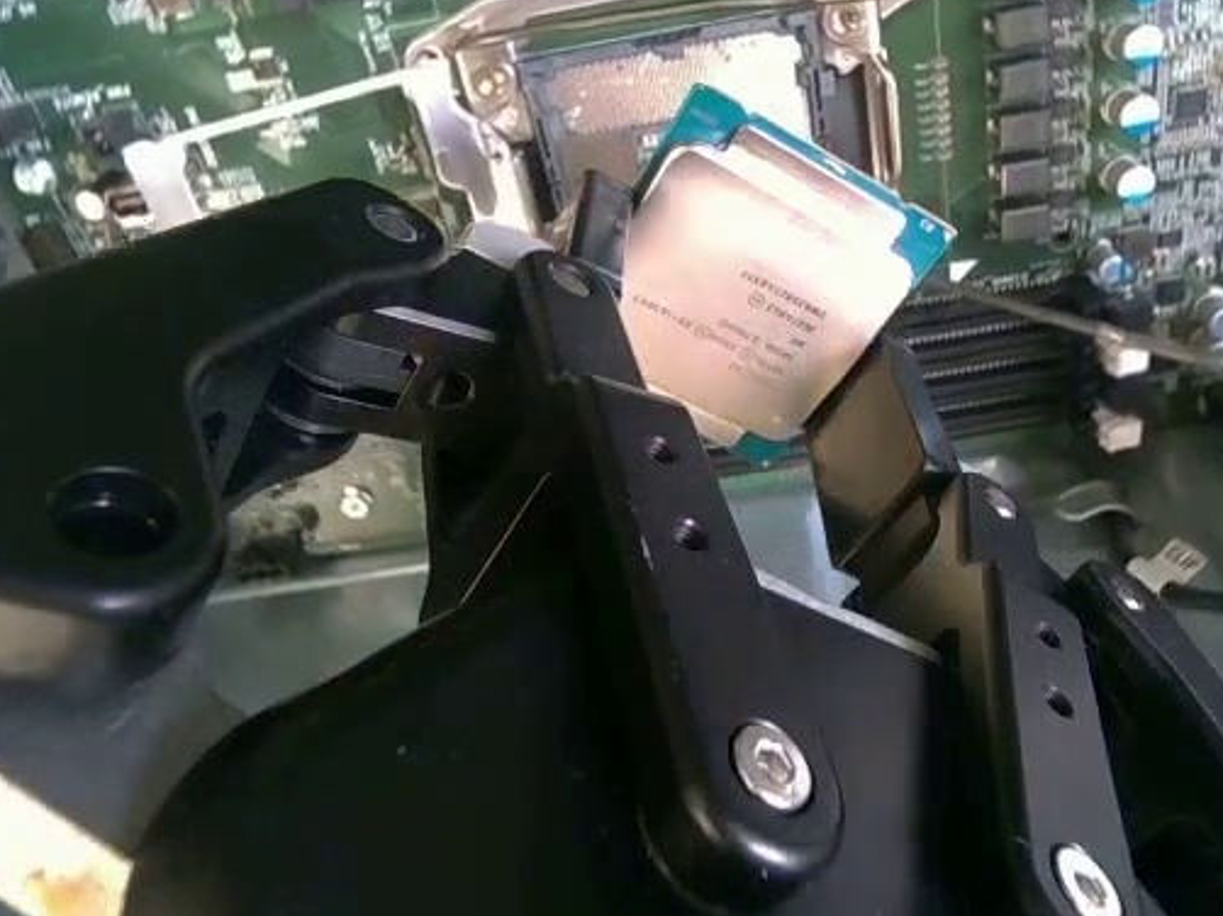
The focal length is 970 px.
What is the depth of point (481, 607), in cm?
7.3
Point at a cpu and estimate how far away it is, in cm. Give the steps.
Location: (771, 288)
Edge pixels: (637, 204), (867, 347)
Size in the image = √((867 - 637)² + (347 - 204)²) = 271 px
Actual size ≈ 4.1 cm
Distance = focal length × actual size / size in the image = 970 × 4.1 / 271 = 14.7 cm
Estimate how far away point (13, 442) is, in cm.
6.0
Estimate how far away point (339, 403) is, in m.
0.10
